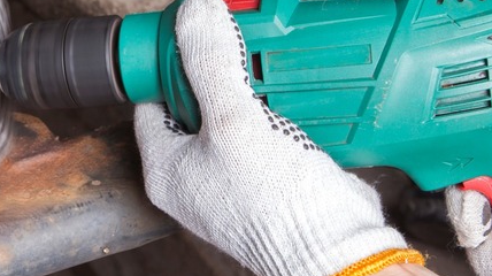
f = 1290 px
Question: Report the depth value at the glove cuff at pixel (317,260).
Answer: Estimated at 24.9 inches.

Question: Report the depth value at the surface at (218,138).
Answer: Estimated at 25.7 inches.

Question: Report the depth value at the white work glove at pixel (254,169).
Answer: Estimated at 25.5 inches.

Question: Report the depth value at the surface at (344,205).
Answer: Estimated at 25.6 inches.

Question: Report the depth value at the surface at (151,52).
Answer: Estimated at 26.9 inches.

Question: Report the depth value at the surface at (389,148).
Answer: Estimated at 26.8 inches.

